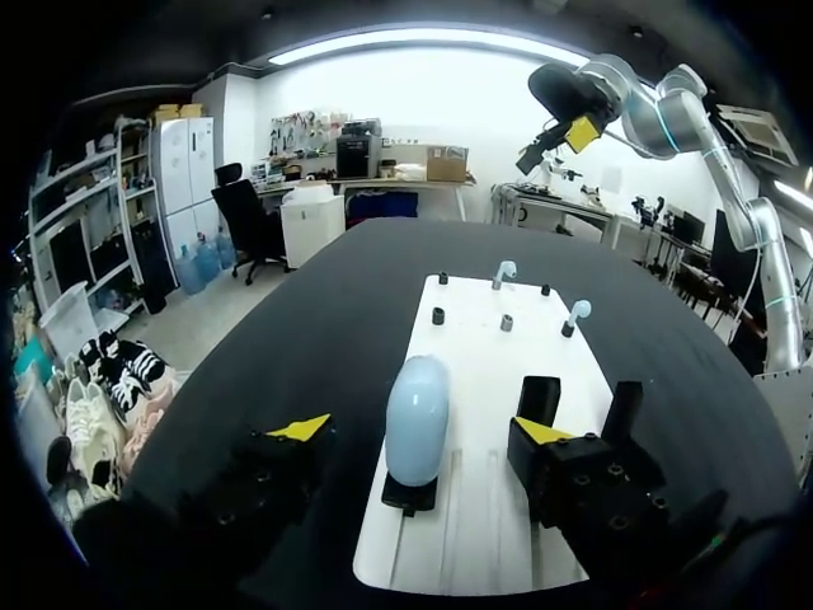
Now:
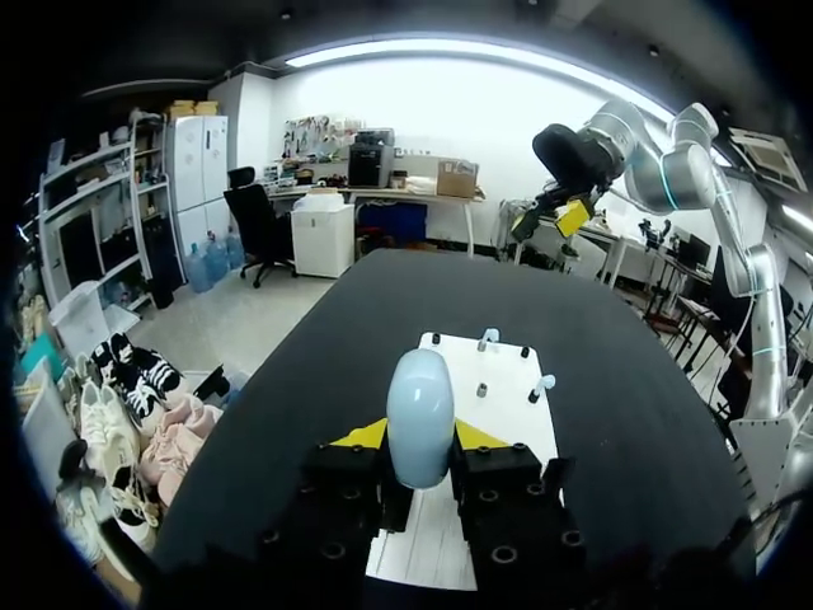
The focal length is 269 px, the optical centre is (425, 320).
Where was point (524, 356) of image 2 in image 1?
[545, 294]
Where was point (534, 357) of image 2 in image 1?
[556, 296]
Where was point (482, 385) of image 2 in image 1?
[506, 317]
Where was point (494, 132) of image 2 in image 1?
[482, 117]
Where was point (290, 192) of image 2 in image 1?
[278, 188]
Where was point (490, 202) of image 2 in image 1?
[482, 188]
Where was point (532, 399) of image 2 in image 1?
[567, 332]
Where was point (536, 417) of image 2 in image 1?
[574, 352]
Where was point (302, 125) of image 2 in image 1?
[288, 121]
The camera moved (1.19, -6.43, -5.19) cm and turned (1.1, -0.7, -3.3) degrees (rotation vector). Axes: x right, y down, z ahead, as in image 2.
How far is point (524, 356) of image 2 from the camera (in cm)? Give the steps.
Same point in image 1: (545, 294)
Lens distortion: too large to triangulate
Depth by eye ≈ 33.6 cm
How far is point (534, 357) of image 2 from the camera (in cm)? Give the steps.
Same point in image 1: (556, 296)
Lens distortion: too large to triangulate
Depth by eye ≈ 33.8 cm
